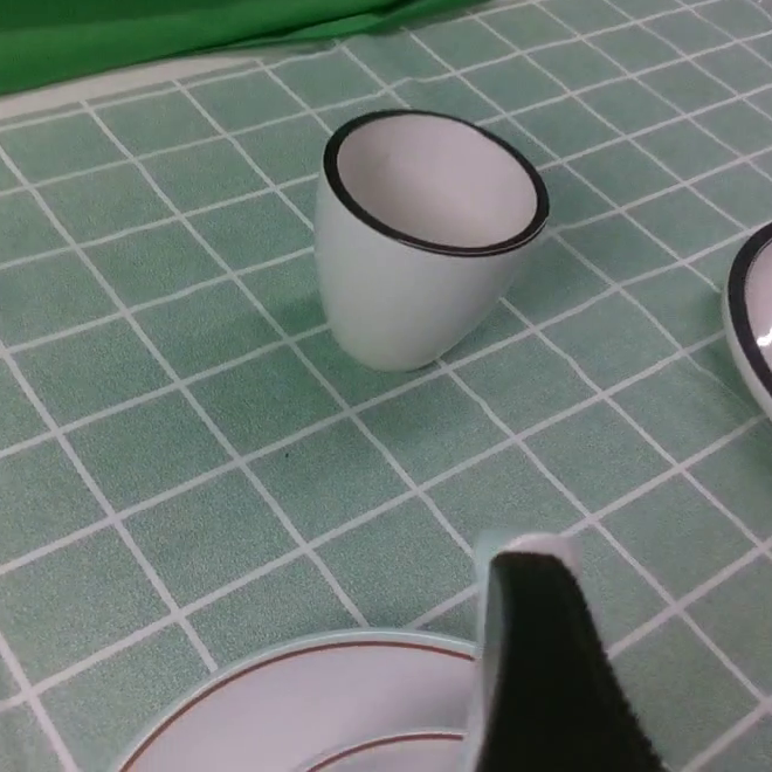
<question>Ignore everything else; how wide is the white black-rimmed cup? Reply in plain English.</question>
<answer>The span of the white black-rimmed cup from edge to edge is 7.0 cm.</answer>
